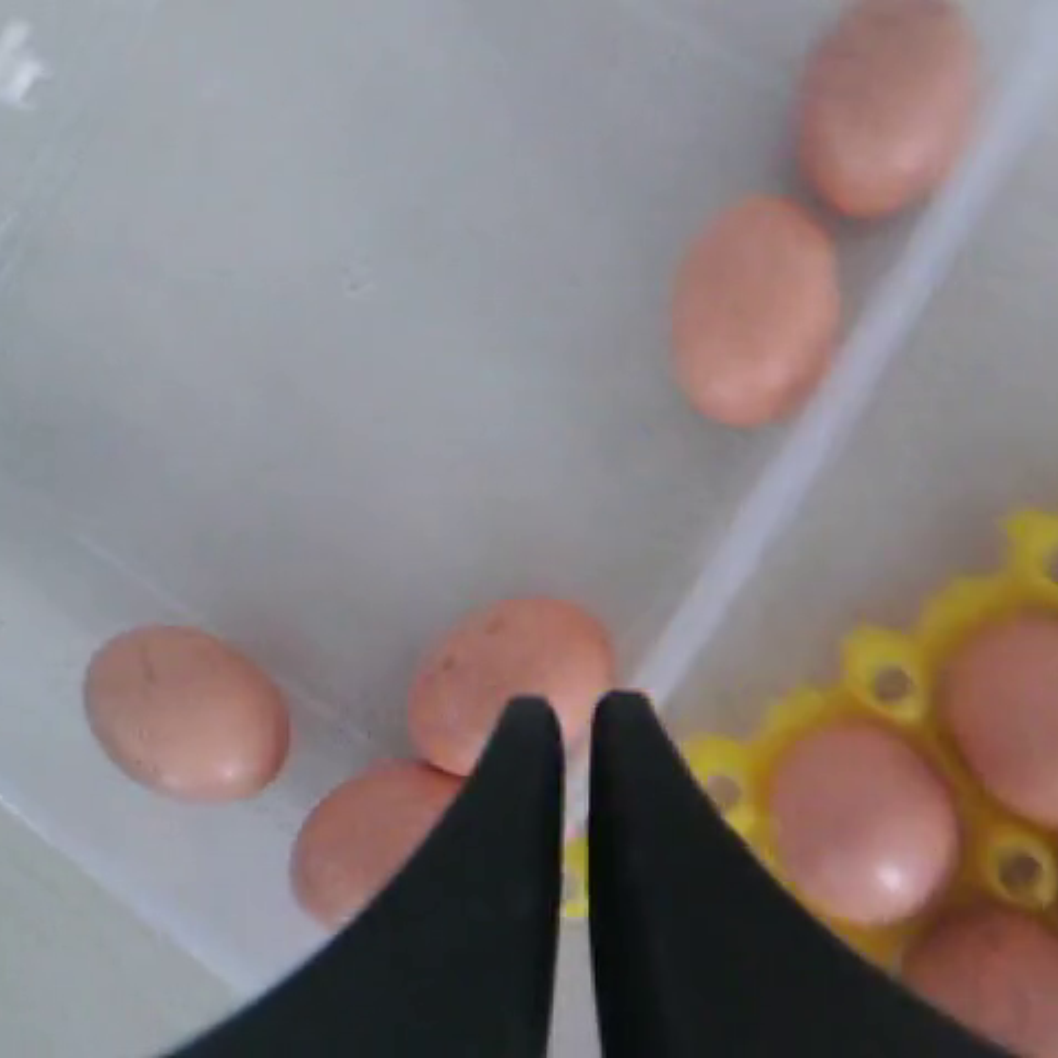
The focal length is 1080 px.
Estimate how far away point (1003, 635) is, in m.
0.25
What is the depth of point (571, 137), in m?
0.32
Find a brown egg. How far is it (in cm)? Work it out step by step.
Location: (184, 710)
Endpoints: (186, 629), (186, 799)
Apparent span = 799 − 629 = 170 px
True span ≈ 4.3 cm
Depth = focal length × true span / apparent span = 1080 × 4.3 / 170 = 27.3 cm
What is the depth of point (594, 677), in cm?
27.4
